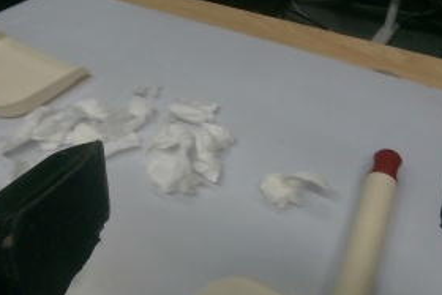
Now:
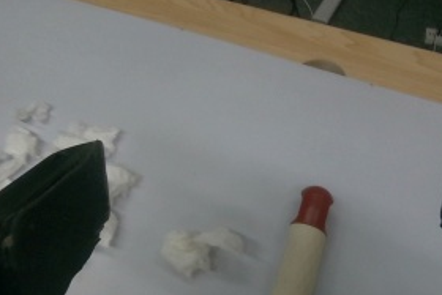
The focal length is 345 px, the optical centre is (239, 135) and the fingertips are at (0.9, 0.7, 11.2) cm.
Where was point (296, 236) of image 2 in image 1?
[374, 181]
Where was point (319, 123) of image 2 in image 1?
[385, 109]
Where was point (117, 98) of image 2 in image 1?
[214, 83]
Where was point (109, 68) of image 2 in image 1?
[206, 63]
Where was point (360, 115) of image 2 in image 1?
[421, 107]
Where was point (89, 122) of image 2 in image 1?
[193, 97]
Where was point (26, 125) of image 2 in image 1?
[142, 98]
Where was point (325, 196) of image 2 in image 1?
[396, 156]
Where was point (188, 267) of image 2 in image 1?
[282, 199]
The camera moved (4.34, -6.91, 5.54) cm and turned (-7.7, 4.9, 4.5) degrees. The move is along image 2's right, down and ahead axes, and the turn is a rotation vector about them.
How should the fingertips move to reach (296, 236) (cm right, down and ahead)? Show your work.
Same point in image 1: (374, 181)
Lens distortion: small
With the camera's turn undone = (374, 181) rotated by (7.7, -4.9, -4.5) degrees = (341, 125)
Shift in y = 125 - 236 = -111 px
Pixels from centre = 125 - 135 = -10 px
Depth = (focal length * move down - pixels from centre * move ahead) / shift = (345 * (-6.91) - (-10) * 5.54) / (-111) = (-2383.95 - (-55.4)) / (-111) = -2328.55 / (-111) = 21.0 cm
Right of the camera = (x - centre x) * depth / focal length = (296 - 239) * 21.0 / 345 = 3.5 cm
Down from the camera = (y - centre y) * depth / focal length = (236 - 135) * 21.0 / 345 = 6.1 cm
Offset = (right, down, depth) - fingertips = (3.5, 6.1, 21.0) - (0.9, 0.7, 11.2) = (2.6, 5.4, 9.8) cm
Between the fingers? no
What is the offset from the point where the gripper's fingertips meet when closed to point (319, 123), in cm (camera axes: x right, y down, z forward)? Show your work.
Same point in image 1: (385, 109)
Lens distortion: small
With the camera's turn undone = (385, 109) rotated by (7.7, -4.9, -4.5) degrees = (350, 53)
Shift in y = 53 - 123 = -70 px
Pixels from centre = 53 - 135 = -82 px
Depth = (focal length * move down - pixels from centre * move ahead) / shift = (345 * (-6.91) - (-82) * 5.54) / (-70) = (-2383.95 - (-454.28)) / (-70) = -1929.67 / (-70) = 27.6 cm
Right of the camera = (x - centre x) * depth / focal length = (319 - 239) * 27.6 / 345 = 6.4 cm
Down from the camera = (y - centre y) * depth / focal length = (123 - 135) * 27.6 / 345 = -1.0 cm
Offset = (right, down, depth) - fingertips = (6.4, -1.0, 27.6) - (0.9, 0.7, 11.2) = (5.5, -1.7, 16.4) cm
Between the fingers? no
